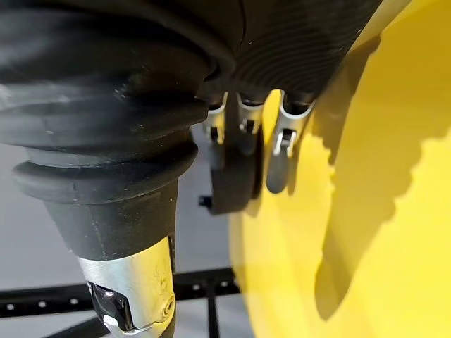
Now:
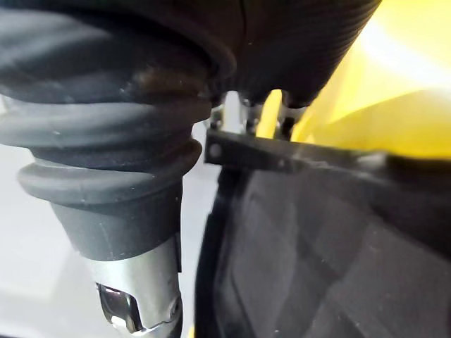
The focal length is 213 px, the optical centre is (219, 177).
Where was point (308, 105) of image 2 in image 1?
on the gripper
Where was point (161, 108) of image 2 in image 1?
on the gripper
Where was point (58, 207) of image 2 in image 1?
on the gripper
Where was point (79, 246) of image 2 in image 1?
on the gripper
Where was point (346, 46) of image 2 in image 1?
on the gripper
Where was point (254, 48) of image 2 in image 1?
on the gripper
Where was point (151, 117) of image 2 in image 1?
on the gripper
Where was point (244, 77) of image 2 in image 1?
on the gripper
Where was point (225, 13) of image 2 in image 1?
on the gripper
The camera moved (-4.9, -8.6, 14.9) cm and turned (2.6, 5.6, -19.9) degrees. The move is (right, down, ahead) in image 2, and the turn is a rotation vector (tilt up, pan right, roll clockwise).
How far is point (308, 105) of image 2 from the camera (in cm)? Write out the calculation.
Same point in image 1: it moves with the camera, so can't triangulate
Depth by eye ≈ 10.9 cm
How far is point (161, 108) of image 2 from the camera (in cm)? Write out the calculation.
Same point in image 1: it moves with the camera, so can't triangulate
Depth by eye ≈ 4.7 cm
